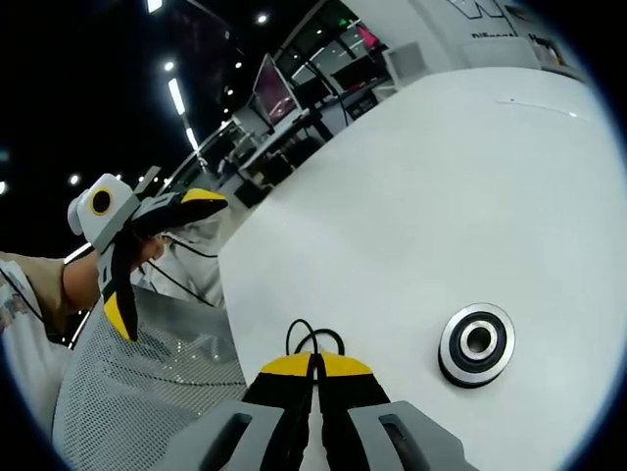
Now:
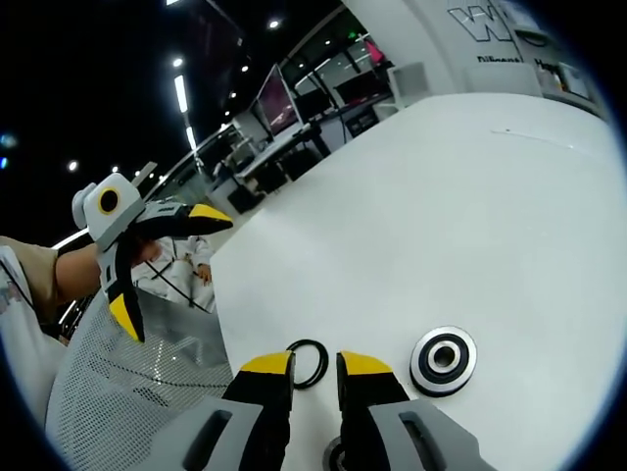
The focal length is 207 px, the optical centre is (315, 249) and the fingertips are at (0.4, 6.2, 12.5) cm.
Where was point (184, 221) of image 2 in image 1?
[177, 208]
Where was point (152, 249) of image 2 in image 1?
[153, 247]
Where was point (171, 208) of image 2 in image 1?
[165, 199]
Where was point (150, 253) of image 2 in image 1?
[151, 251]
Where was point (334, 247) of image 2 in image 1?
[343, 228]
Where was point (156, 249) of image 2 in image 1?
[157, 247]
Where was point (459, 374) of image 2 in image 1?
[497, 360]
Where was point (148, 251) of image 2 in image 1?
[149, 249]
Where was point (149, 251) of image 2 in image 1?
[150, 249]
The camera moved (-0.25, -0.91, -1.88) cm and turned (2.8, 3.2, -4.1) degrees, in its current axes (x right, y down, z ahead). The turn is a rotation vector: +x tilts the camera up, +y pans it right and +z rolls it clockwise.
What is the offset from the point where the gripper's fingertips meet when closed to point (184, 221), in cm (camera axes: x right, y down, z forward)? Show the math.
Match in image 1: (177, 208)
Lens distortion: too large to triangulate
Depth: about 17.6 cm
Right of the camera: about -13.1 cm
Down from the camera: about -2.8 cm
From the fingertips = (right, down, depth) - fingertips = (-13.1, -2.8, 17.6) - (0.4, 6.2, 12.5) = (-13.5, -9.0, 5.1) cm
Between the fingers? no
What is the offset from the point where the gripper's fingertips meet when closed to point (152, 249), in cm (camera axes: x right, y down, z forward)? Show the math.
Match in image 1: (153, 247)
Lens distortion: noticeable, but triangulation still works here
Corrected for the turn = (153, 247) rotated by (-2.8, -3.2, 4.1) degrees = (134, 245)
Parallax in x = 134 - 152 = -18 px
Pixels from centre = 134 - 315 = -181 px
Depth = (focal length * move right - pixels from centre * move ahead) / parallax = (207 * (-0.25) - (-181) * (-1.88)) / (-18) = (-51.75 - 340.28) / (-18) = -392.03 / (-18) = 21.8 cm
Right of the camera: about -22.3 cm
Down from the camera: about 0.1 cm
From the fingertips = (right, down, depth) - fingertips = (-22.3, 0.1, 21.8) - (0.4, 6.2, 12.5) = (-22.7, -6.1, 9.3) cm
Between the fingers? no
